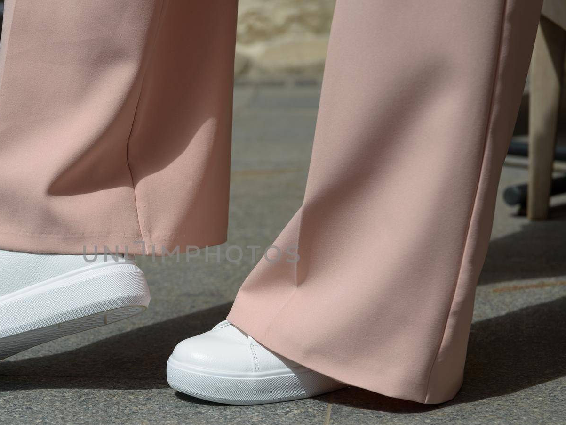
- measured distance the sneaker toe cap located at [214, 353] to the white sneaker located at [5, 308]: 19.4 cm
- the white sneaker located at [5, 308] depth value: 111.8 cm
- the spot at [543, 362] → the spot at [476, 382] length: 9.1 cm
- the sneaker toe cap located at [214, 353] distance from viewpoint: 111.5 cm
- real distance the spot at [448, 257] to the spot at [503, 122]: 12.2 cm
